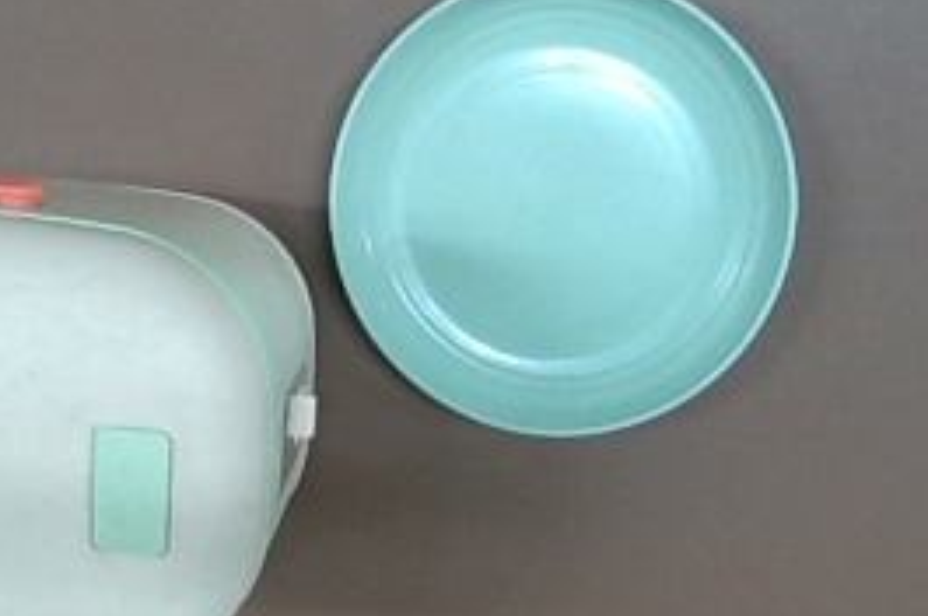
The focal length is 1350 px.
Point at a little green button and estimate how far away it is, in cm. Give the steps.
Position in the image: (127, 453)
Opposite edges: (131, 428), (131, 554)
Size in the image = 554 − 428 = 126 px
True size ≈ 4.3 cm
Distance from the camera = focal length × true size ÷ size in the image = 1350 × 4.3 ÷ 126 = 46.1 cm
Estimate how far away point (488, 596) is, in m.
0.649
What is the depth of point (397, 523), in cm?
64.0
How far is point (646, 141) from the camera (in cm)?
58.6
